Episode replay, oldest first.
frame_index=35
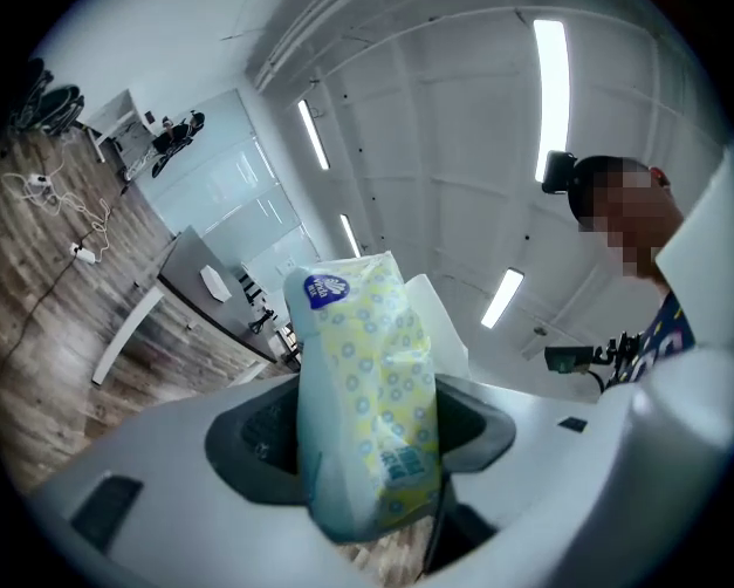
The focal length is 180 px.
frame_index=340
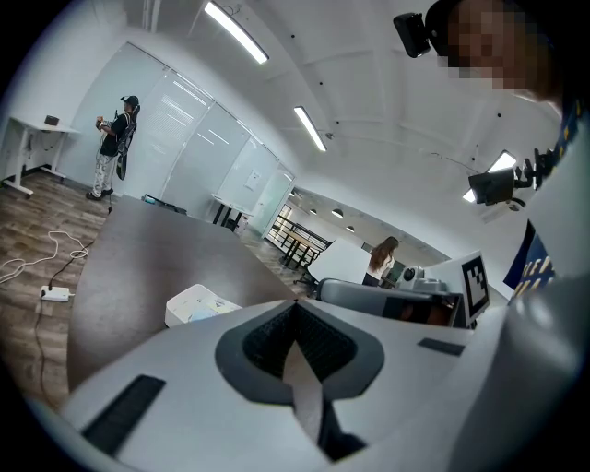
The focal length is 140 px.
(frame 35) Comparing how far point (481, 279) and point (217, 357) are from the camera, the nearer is point (217, 357).
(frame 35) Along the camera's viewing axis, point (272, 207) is 3.22 m out.
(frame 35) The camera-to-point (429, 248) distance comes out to 3.53 m.
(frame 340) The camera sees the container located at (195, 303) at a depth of 0.25 m.
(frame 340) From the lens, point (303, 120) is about 2.14 m away.
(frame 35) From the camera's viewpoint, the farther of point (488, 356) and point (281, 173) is point (488, 356).
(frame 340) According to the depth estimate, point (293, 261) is 3.81 m from the camera.
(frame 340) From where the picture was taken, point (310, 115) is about 2.64 m away.
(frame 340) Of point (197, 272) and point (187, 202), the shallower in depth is point (197, 272).
